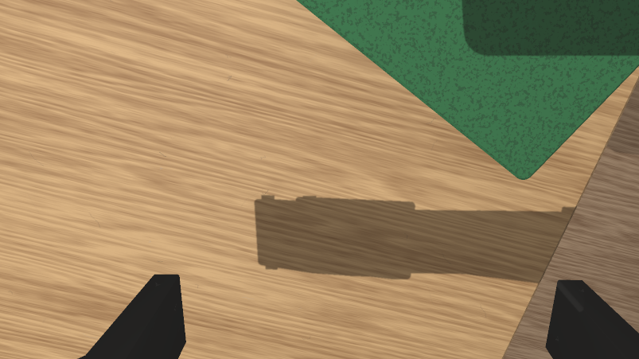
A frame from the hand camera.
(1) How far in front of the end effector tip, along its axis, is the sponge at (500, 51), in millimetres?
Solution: 33 millimetres.
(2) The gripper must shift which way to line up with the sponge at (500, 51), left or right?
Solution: Right.
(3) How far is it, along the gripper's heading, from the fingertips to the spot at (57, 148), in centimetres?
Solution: 5.9 centimetres.
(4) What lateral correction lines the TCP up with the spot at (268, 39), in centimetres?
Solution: Left: 3.4 centimetres.
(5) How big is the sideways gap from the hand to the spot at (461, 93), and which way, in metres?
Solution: Right: 0.031 metres.
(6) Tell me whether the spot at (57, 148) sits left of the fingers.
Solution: Yes.
